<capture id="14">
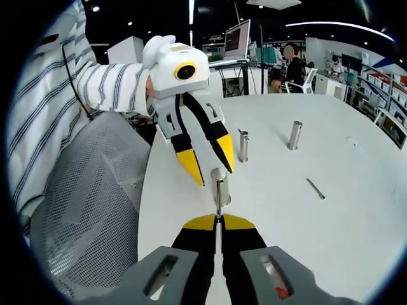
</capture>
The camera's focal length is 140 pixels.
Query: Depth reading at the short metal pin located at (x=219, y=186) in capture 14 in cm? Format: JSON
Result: {"answer_cm": 15.8}
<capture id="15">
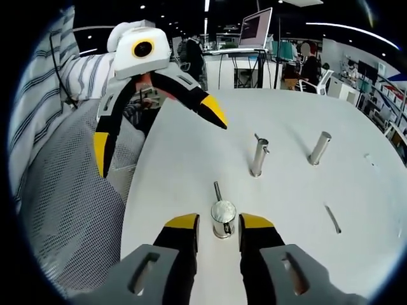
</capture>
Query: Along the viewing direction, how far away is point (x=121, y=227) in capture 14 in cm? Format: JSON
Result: {"answer_cm": 17.3}
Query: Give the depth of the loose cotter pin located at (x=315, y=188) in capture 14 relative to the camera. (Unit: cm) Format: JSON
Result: {"answer_cm": 18.0}
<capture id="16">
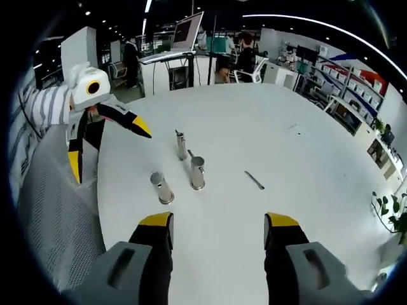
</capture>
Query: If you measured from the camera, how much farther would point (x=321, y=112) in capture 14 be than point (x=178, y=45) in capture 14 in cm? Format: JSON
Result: {"answer_cm": 28.2}
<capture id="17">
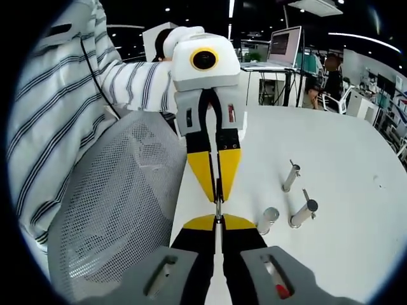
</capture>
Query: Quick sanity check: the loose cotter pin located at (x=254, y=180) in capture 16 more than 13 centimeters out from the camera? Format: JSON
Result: {"answer": true}
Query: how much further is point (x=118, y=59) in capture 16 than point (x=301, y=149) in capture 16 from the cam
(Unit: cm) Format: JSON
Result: {"answer_cm": 197.5}
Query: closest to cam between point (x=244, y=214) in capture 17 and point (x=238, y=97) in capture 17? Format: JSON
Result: {"answer": "point (x=238, y=97) in capture 17"}
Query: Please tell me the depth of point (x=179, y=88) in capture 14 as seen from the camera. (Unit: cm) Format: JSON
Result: {"answer_cm": 15.5}
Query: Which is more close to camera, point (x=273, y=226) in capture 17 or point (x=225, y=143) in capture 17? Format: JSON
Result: {"answer": "point (x=225, y=143) in capture 17"}
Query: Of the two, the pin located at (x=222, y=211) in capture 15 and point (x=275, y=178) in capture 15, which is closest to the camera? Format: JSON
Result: {"answer": "pin located at (x=222, y=211) in capture 15"}
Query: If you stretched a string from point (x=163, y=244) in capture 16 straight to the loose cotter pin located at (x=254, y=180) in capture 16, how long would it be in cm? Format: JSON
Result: {"answer_cm": 21.9}
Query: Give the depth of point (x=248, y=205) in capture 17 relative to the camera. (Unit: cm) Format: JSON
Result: {"answer_cm": 21.4}
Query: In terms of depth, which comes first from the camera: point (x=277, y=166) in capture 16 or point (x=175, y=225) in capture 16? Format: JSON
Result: {"answer": "point (x=175, y=225) in capture 16"}
